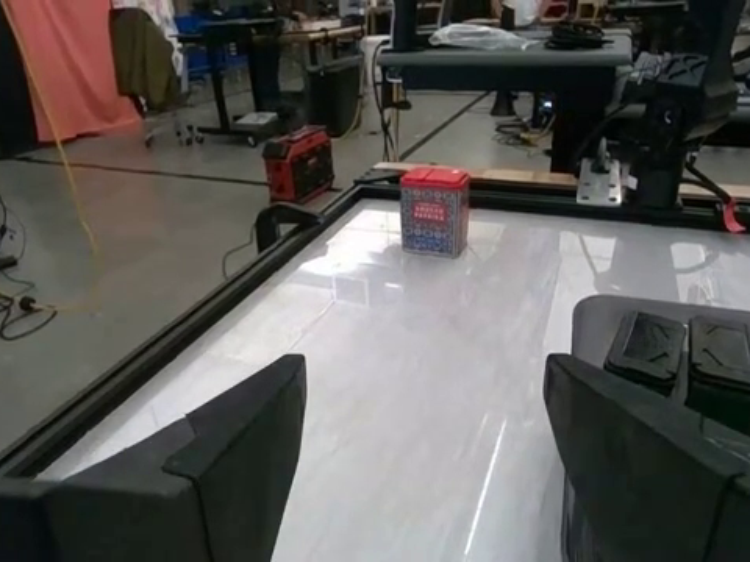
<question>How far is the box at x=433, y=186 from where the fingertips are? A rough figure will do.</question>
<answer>about 16 in</answer>
